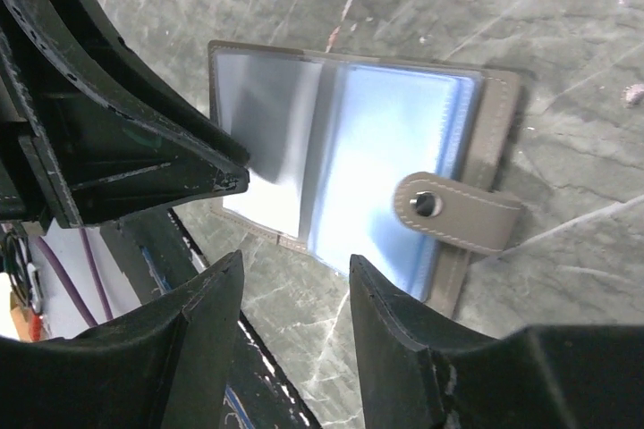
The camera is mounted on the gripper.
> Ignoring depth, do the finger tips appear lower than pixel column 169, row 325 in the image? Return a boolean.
False.
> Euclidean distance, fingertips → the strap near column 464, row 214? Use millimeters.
64 millimetres away.
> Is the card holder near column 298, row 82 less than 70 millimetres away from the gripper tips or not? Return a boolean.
False
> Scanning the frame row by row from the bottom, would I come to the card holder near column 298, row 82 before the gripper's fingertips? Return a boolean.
False.
